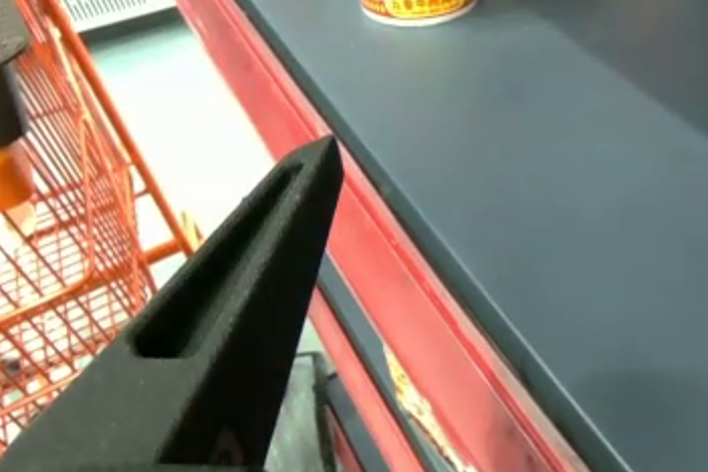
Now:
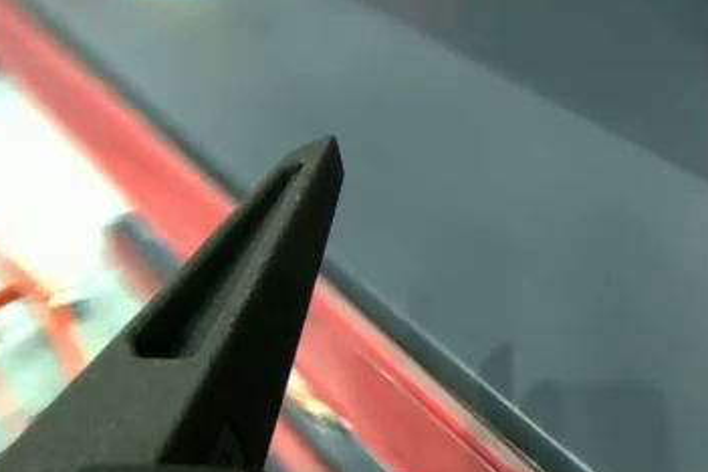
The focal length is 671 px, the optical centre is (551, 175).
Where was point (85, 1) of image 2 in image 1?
[315, 27]
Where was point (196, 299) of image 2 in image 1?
on the gripper
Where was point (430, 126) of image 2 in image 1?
[693, 244]
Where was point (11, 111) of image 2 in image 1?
[195, 73]
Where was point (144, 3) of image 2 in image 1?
[372, 35]
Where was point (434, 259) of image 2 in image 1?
out of view
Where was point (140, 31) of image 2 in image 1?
[368, 71]
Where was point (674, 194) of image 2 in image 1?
out of view
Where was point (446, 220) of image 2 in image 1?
out of view
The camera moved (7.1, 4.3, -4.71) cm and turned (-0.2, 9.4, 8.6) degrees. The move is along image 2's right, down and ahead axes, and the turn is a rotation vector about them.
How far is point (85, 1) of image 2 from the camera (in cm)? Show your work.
In image 1: (315, 27)
Lens distortion: small
Corrected for the turn = (315, 27) rotated by (0.2, -9.4, -8.6) degrees = (161, 61)
Shift in x = 161 - 85 = 76 px
Pixels from centre = 161 - 551 = -390 px
Depth = (focal length * move right - pixels from centre * move ahead) / shift = (671 * 7.1 - (-390) * (-4.71)) / 76 = (4764.1 - 1836.9) / 76 = 2927.2 / 76 = 38.5 cm
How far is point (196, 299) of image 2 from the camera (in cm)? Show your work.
In image 1: it moves with the camera, so can't triangulate
Depth by eye ≈ 8.9 cm
